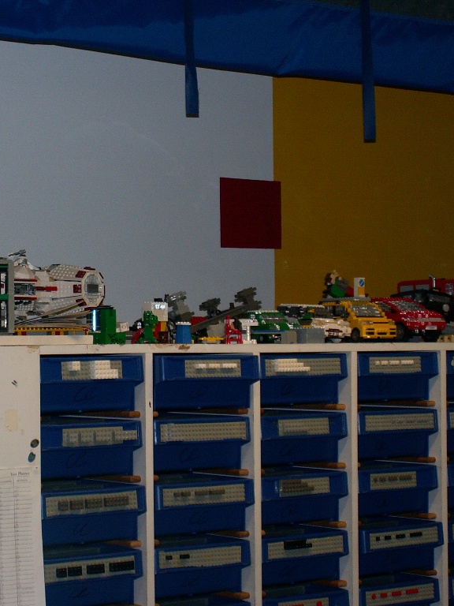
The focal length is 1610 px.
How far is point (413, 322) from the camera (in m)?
3.437
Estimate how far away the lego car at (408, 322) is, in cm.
348.5
